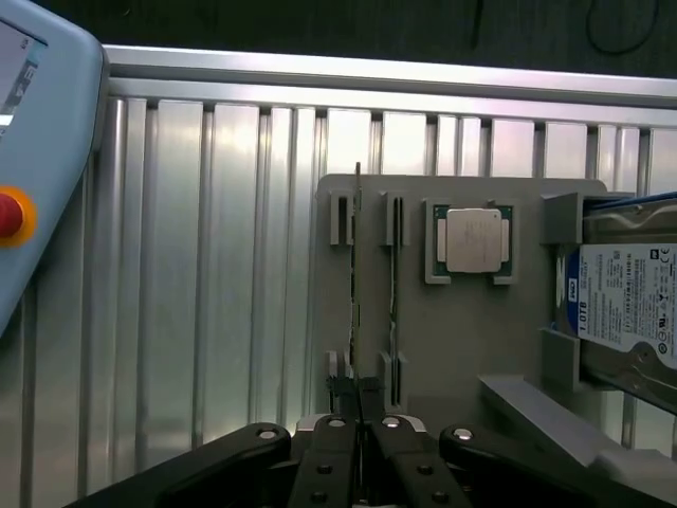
In the robot's view, is the square silver processor chip near <473, 228> wider than 5 cm?
no
In which horizontal direction must the square silver processor chip near <473, 228> be translated to be centred in the frame?
left
Horizontal centring check: should the blue label near <572, 280> move left or right, with the camera held still?
left
